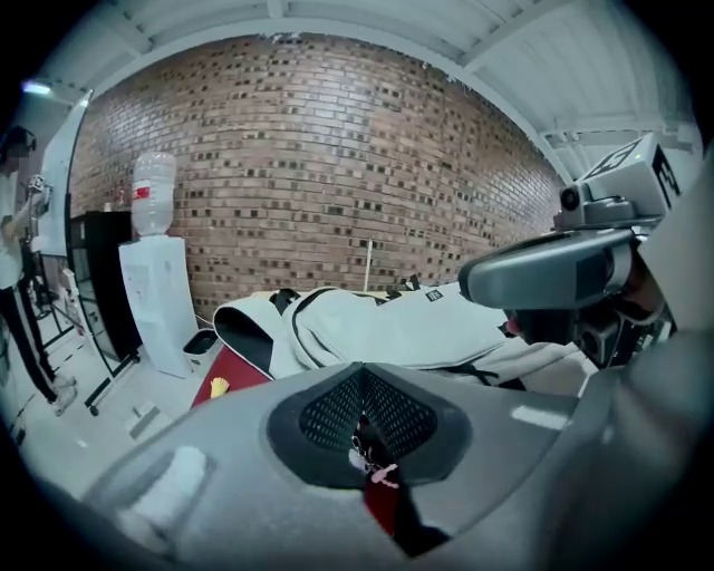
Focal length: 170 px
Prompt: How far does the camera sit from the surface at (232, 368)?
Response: about 19.1 centimeters

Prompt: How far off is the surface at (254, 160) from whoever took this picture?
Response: about 75.5 centimeters

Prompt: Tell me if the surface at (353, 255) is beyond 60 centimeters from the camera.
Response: yes

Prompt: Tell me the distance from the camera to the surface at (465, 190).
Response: about 110.2 centimeters

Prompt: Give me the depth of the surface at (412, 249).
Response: about 116.0 centimeters

